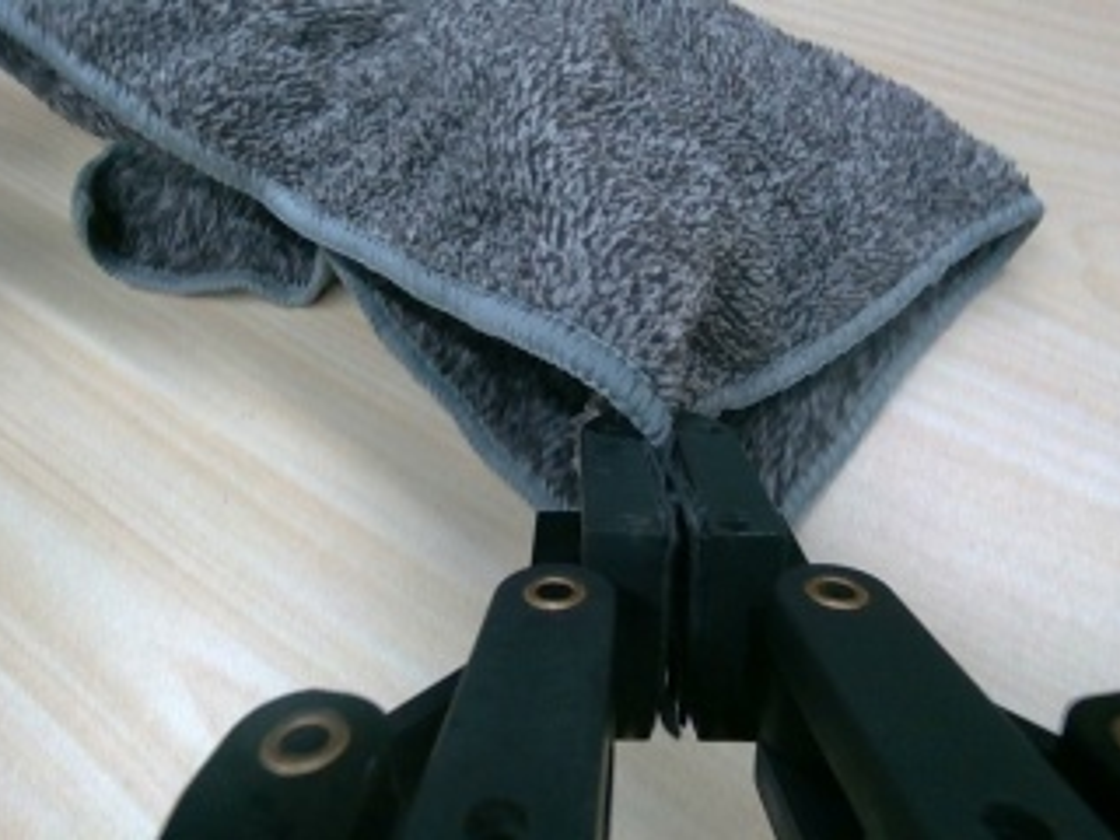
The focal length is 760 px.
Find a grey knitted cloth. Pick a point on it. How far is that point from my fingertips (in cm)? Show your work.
Where the fingertips would meet: at (643, 463), depth ≈ 11.2 cm
Grey knitted cloth: at (642, 218), depth ≈ 14.1 cm
Ahead = object depth − fingertip depth = 14.1 − 11.2 = 2.9 cm
Right of the fingertips ≈ 0.2 cm
Down from the fingertips ≈ -4.4 cm
Straight-line distance = √(ahead² + right² + down²) = √(2.9² + 0.2² + (-4.4)²) = 5.3 cm
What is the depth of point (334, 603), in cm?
15.8
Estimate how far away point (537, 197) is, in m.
0.150
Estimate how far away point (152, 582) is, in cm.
16.4
